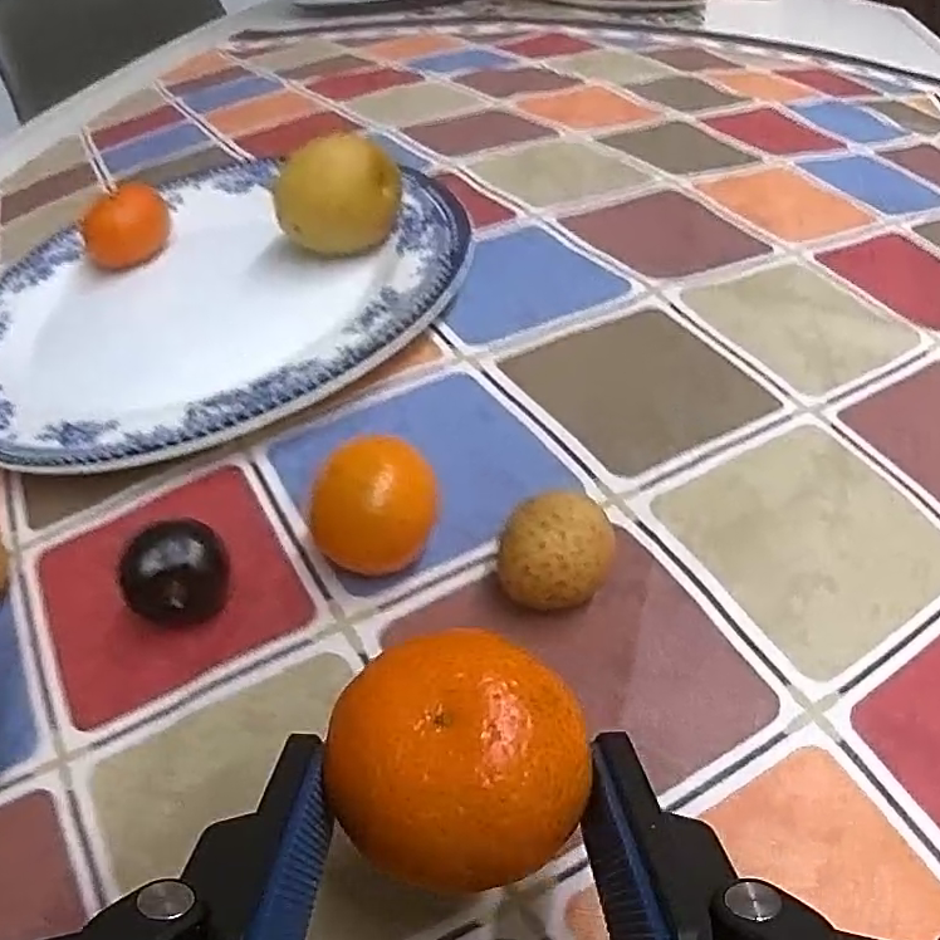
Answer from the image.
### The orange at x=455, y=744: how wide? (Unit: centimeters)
3.8 cm

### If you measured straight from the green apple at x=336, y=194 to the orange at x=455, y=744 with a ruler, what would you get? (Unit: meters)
0.225 m

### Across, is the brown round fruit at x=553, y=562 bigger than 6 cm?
no

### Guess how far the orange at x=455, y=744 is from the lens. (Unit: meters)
0.100 m

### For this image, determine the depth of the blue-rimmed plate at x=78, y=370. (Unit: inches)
10.0 in

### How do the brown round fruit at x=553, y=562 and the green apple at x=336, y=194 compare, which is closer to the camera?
the brown round fruit

